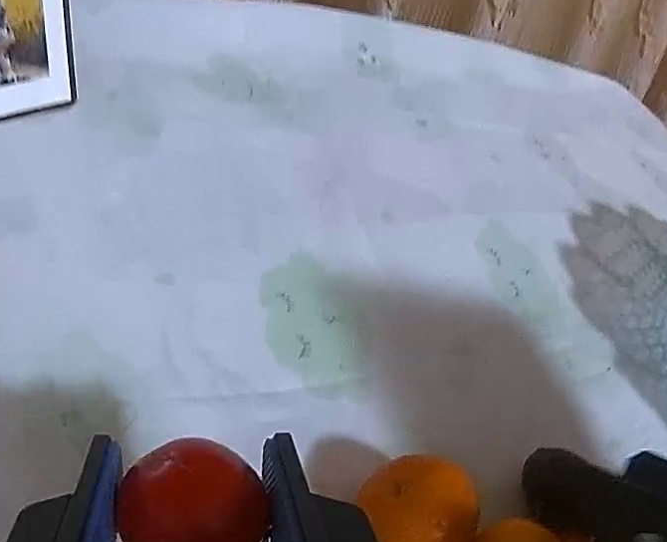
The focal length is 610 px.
Estimate the camera's range to the spot at pixel [99, 146]. Round it.
Answer: 28 cm
What distance separates the spot at pixel [458, 20] from the camera? Round it.
Answer: 73 cm
farther from camera: the spot at pixel [576, 371] than the spot at pixel [590, 8]? True or false?
Answer: false
Distance of the spot at pixel [384, 245] from the lens? Round it.
Answer: 29 cm
Distance of the spot at pixel [381, 513] from the lens? Round it.
Answer: 16 cm
camera to the spot at pixel [646, 182] distance pls
Round it.
Answer: 46 cm
So how far is the spot at pixel [99, 146] from the spot at pixel [384, 245]? Round it.
Answer: 15 cm
